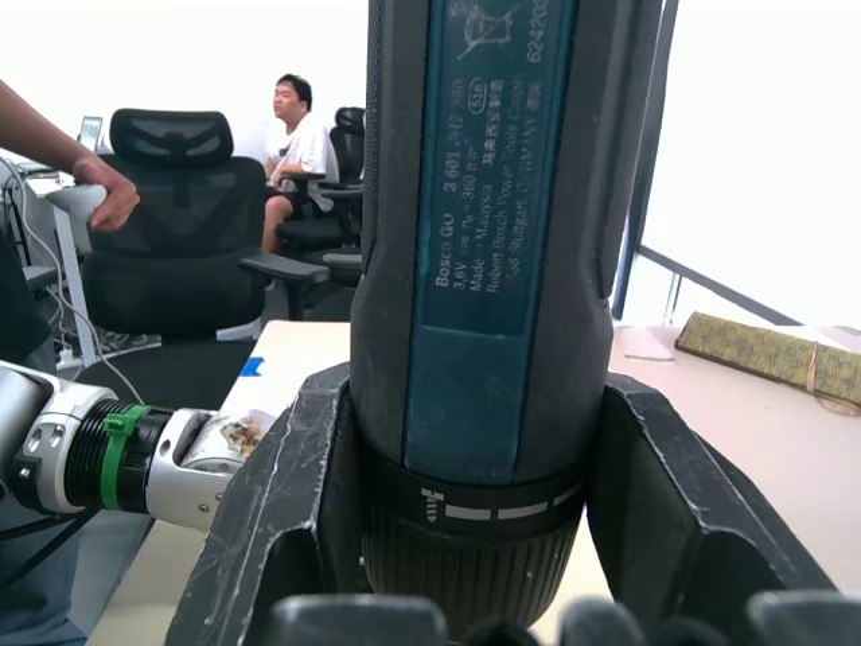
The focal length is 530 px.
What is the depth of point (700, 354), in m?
0.614
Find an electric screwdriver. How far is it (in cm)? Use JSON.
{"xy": [506, 104], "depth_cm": 5.9}
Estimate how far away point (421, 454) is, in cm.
7.1
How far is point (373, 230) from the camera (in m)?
0.067
